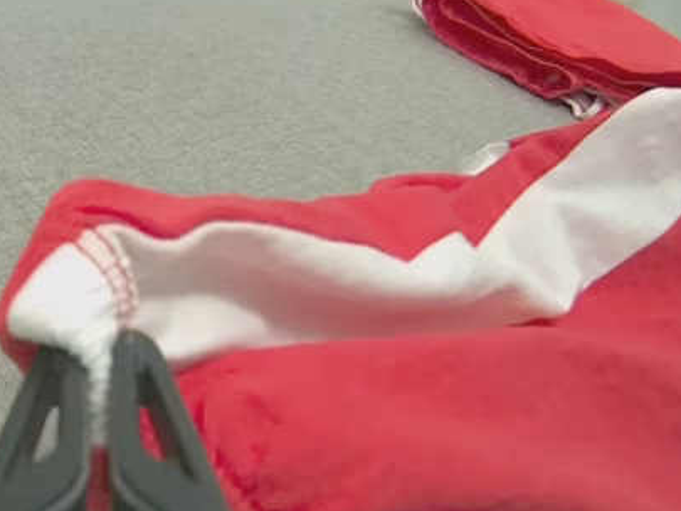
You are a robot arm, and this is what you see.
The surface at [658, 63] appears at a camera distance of 0.507 m.
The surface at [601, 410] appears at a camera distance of 0.200 m.
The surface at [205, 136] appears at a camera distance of 0.322 m.
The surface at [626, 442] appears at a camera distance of 0.202 m.
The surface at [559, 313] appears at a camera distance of 0.243 m.
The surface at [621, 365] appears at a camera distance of 0.212 m.
